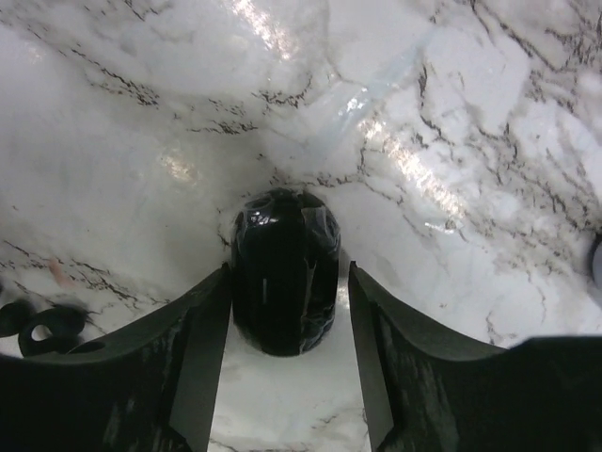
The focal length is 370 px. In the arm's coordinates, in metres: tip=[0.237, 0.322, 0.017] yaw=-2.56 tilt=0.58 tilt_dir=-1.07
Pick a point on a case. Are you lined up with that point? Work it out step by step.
Case: at (285, 306)
Going straight down, the gripper lands at: (288, 276)
Gap right in the picture ≈ -0.002 m
Gap up in the picture ≈ -0.001 m
Picture right, in the arm's axes = (cos(yaw), sin(yaw)) = (cos(-2.56), sin(-2.56)) = (-0.836, -0.549)
Picture up, in the arm's axes = (-sin(yaw), cos(yaw)) = (0.549, -0.836)
Move = gap right × picture right + gap up × picture up = -0.002 × (-0.836, -0.549) + (-0.001) × (0.549, -0.836) = (0.001, 0.002) m
Goal = tip + move = (0.237, 0.322) + (0.001, 0.002) = (0.238, 0.324) m
Length of the move = √(0.001² + 0.002²) = 0.002 m
Lined up (within 0.02 m)? 0.002 < 0.02, so yes
